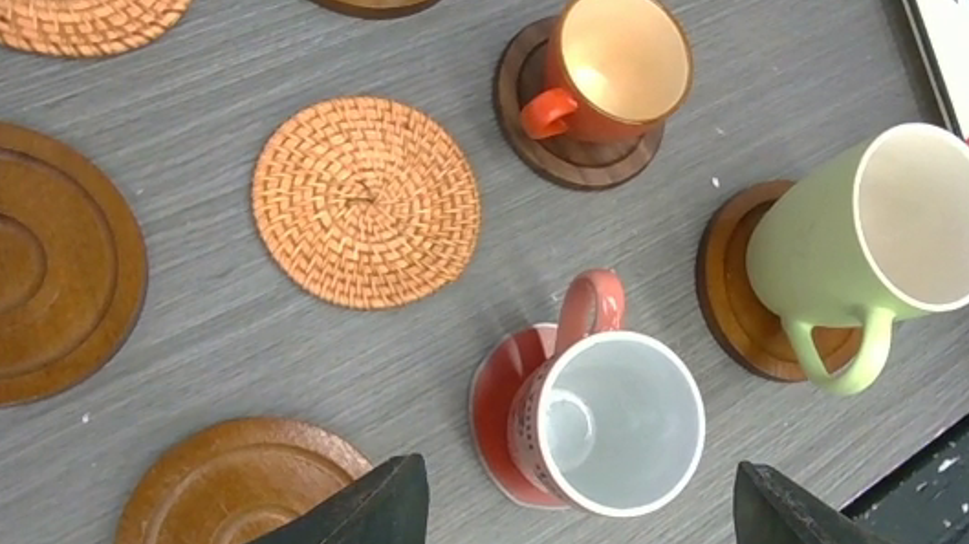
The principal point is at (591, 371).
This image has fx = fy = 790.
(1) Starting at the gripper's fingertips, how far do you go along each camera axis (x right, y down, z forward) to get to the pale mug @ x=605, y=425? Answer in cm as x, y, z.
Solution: (0.9, 0.5, 19.9)
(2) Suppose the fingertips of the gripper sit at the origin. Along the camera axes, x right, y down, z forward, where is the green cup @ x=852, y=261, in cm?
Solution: (11.1, -6.4, 17.7)
